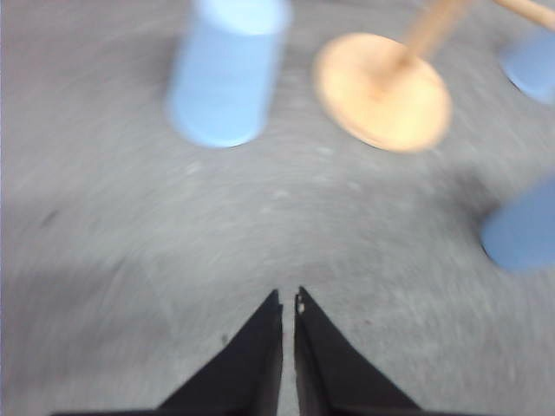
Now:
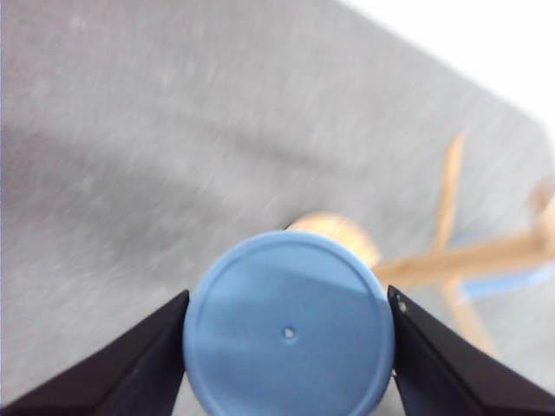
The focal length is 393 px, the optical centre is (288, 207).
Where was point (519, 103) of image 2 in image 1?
out of view
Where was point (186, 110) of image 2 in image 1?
out of view
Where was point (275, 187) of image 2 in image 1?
[301, 20]
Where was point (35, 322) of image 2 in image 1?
[127, 117]
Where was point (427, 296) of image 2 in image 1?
[490, 97]
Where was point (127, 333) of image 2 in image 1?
on the gripper
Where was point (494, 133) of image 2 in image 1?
out of view
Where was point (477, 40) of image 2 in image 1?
out of view
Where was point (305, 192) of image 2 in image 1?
[332, 22]
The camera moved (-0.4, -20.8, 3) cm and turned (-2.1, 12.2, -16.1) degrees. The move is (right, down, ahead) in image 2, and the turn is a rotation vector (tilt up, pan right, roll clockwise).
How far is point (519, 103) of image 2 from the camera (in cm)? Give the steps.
In image 1: out of view, so can't triangulate
Estimated depth ≈ 83.0 cm
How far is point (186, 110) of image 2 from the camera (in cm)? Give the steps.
In image 1: out of view, so can't triangulate
Estimated depth ≈ 37.6 cm
